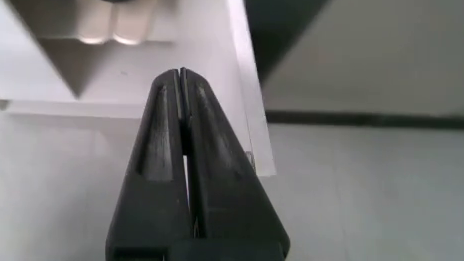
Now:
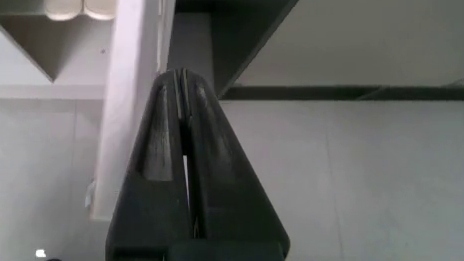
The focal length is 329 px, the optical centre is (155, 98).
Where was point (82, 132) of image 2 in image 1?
[100, 148]
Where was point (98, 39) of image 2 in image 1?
[122, 62]
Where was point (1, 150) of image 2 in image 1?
[24, 162]
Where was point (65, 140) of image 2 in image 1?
[84, 155]
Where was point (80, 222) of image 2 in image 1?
[95, 235]
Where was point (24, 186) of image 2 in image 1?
[43, 198]
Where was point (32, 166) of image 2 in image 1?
[52, 179]
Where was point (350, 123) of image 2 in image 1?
[358, 149]
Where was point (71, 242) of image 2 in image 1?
[85, 254]
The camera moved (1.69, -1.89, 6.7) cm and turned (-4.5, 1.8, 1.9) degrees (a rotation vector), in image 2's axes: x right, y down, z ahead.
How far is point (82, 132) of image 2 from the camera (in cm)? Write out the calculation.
In image 1: (100, 148)
Lens distortion: small
Without the rotation = (100, 148) rotated by (4.5, -1.8, -1.9) degrees = (91, 124)
Parallax in x = 91 - 82 = 9 px, too small to triangulate
Depth by eye ~ 105.6 cm
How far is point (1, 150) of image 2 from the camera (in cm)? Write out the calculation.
In image 1: (24, 162)
Lens distortion: small
Without the rotation = (24, 162) rotated by (4.5, -1.8, -1.9) degrees = (15, 141)
Parallax in x = 15 - 1 = 14 px
Pixels from centre = 15 - 155 = -140 px
Depth = (focal length * move right - pixels from centre * move ahead) / parallax = (329 * 1.69 - (-140) * 6.7) / 14 = (556.01 - (-938)) / 14 = 1494.01 / 14 = 106.7 cm
